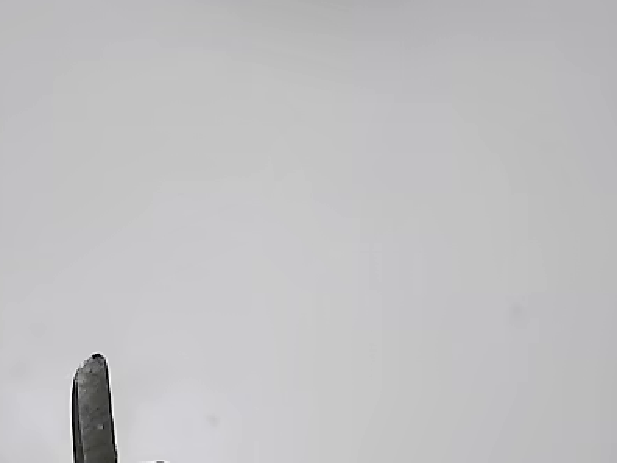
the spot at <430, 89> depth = 415 mm
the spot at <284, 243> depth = 373 mm
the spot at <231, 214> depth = 372 mm
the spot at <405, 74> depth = 414 mm
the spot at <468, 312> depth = 382 mm
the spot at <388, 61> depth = 415 mm
